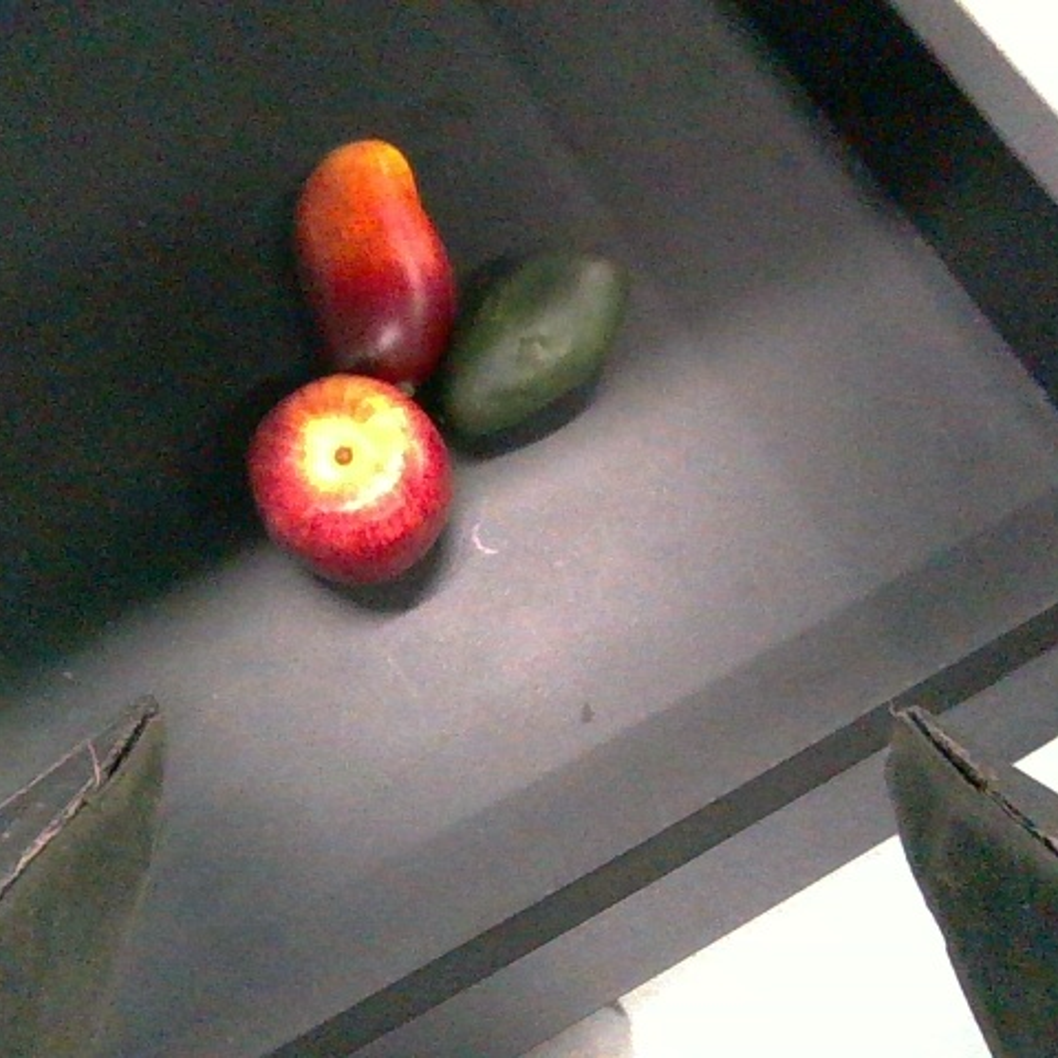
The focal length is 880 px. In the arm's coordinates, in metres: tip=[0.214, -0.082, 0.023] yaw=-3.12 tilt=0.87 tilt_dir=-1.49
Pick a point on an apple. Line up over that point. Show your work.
Apple: at (351, 474)
Spot straight below the gripper: (510, 819)
Offset right in the image ~ -0.055 m
Offset up in the image ~ 0.110 m
Image right, in the arm's axes = (cos(yaw), sin(yaw)) = (cos(-3.12), sin(-3.12)) = (-1.000, -0.022)
Image up, in the arm's axes = (-sin(yaw), cos(yaw)) = (0.022, -1.000)
Move = offset right * image right + offset up * image up = -0.055 * (-1.000, -0.022) + 0.110 * (0.022, -1.000) = (0.057, -0.109) m
Goal = tip + move = (0.214, -0.082) + (0.057, -0.109) = (0.271, -0.191) m
Length of the move = sqrt(0.057**2 + (-0.109)**2) = 0.123 m
Lined up to begin with (within 0.02 m)? 0.123 >= 0.02, so no
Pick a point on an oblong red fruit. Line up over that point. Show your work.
Oblong red fruit: at (373, 263)
Spot straight below the gripper: (510, 819)
Offset right in the image ~ -0.053 m
Offset up in the image ~ 0.206 m
Image right, in the arm's axes = (cos(yaw), sin(yaw)) = (cos(-3.12), sin(-3.12)) = (-1.000, -0.022)
Image up, in the arm's axes = (-sin(yaw), cos(yaw)) = (0.022, -1.000)
Move = offset right * image right + offset up * image up = -0.053 * (-1.000, -0.022) + 0.206 * (0.022, -1.000) = (0.058, -0.205) m
Goal = tip + move = (0.214, -0.082) + (0.058, -0.205) = (0.272, -0.287) m
Length of the move = sqrt(0.058**2 + (-0.205)**2) = 0.213 m
Lined up to begin with (within 0.02 m)? 0.213 >= 0.02, so no
